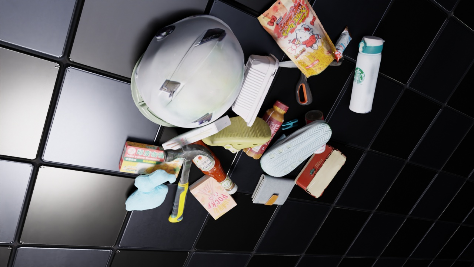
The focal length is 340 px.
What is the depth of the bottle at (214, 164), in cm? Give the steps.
Edge pixels: (191, 144), (235, 192)
Actual size: about 17.9 cm
Size in pixels = sqrt((235 - 191)^2 + (192 - 144)^2) = 65 px
Depth = focal length * actual size / size in pixels = 340 * 17.9 / 65 = 93.6 cm
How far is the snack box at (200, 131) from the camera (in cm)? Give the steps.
Edge pixels: (163, 148), (230, 120)
Actual size: about 17.7 cm
Size in pixels = sqrt((230 - 163)^2 + (148 - 120)^2) = 73 px
Depth = focal length * actual size / size in pixels = 340 * 17.7 / 73 = 82.4 cm
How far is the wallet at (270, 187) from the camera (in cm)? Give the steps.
Edge pixels: (254, 190), (291, 190)
Actual size: about 12.2 cm
Size in pixels = 291 - 254 = 37 px
Depth = focal length * actual size / size in pixels = 340 * 12.2 / 37 = 112.1 cm
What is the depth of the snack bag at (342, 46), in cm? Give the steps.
Edge pixels: (347, 26), (337, 62)
Actual size: about 10.3 cm
Size in pixels = sqrt((347 - 337)^2 + (62 - 26)^2) = 37 px
Depth = focal length * actual size / size in pixels = 340 * 10.3 / 37 = 94.6 cm
